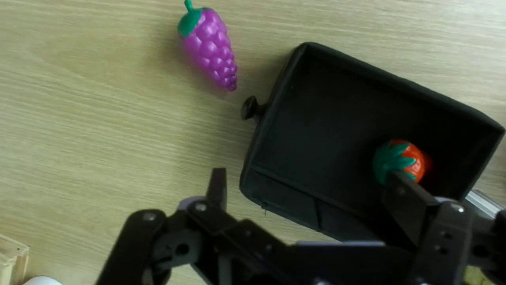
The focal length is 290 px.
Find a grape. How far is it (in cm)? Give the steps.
Position in the image: (213, 52)
Edge pixels: (187, 53), (229, 38)
Size in the image = sqrt((229 - 187)^2 + (53 - 38)^2) = 45 px
True size: about 3.9 cm
Depth = focal length * true size / size in the image = 290 * 3.9 / 45 = 25.1 cm
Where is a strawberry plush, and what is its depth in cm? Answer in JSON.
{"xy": [403, 159], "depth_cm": 24.9}
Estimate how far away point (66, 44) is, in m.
0.304
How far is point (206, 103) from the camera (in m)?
0.306
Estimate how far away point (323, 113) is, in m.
0.290
